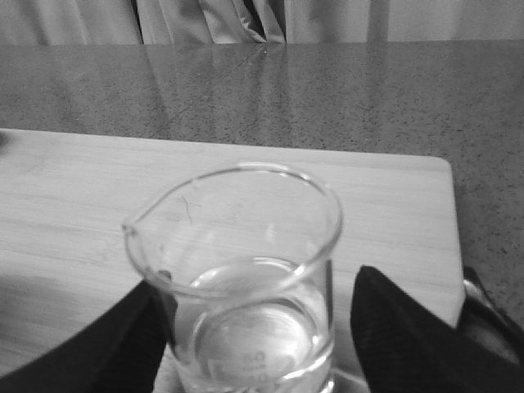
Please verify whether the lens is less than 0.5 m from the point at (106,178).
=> Yep.
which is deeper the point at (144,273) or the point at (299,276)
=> point at (299,276)
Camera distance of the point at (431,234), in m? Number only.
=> 0.167
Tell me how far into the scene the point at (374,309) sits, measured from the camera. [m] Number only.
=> 0.098
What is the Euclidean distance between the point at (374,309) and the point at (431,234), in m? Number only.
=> 0.082
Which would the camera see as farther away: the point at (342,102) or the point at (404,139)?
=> point at (342,102)
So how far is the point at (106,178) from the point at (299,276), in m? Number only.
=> 0.145
